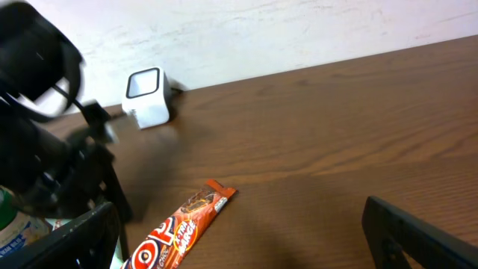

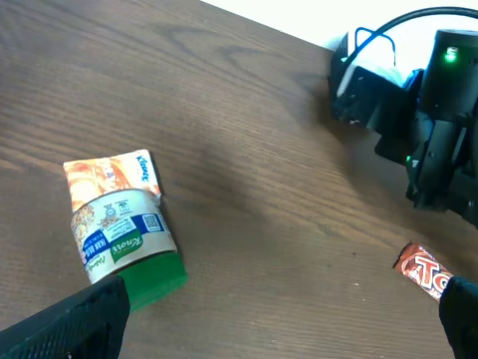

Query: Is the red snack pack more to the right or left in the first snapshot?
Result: Left.
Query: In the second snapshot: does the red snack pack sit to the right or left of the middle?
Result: Right.
